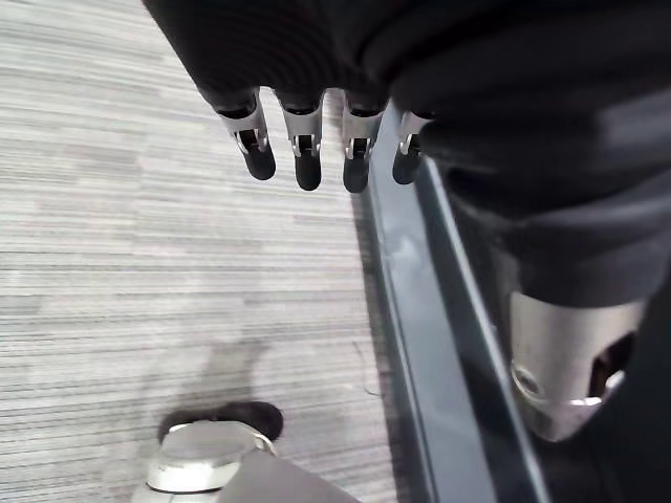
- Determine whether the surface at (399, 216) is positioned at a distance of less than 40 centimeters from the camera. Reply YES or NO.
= NO
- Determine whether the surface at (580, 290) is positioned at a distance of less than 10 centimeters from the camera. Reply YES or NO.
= YES
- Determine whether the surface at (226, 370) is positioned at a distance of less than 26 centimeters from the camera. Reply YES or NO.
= NO
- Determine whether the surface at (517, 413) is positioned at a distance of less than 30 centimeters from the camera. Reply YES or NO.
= NO
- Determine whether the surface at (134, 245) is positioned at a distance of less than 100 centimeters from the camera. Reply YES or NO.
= YES
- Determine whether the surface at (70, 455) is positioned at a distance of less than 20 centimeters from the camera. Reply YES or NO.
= NO
